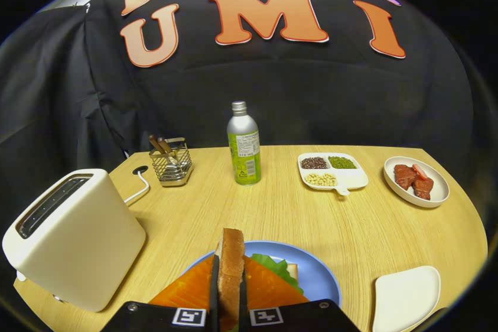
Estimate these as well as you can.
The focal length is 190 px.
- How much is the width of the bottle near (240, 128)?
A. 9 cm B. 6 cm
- B. 6 cm
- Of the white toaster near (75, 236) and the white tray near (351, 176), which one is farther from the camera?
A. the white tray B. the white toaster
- A. the white tray
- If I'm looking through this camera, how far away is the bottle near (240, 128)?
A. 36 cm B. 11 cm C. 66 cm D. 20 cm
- A. 36 cm
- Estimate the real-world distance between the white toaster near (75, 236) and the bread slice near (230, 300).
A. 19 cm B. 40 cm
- A. 19 cm
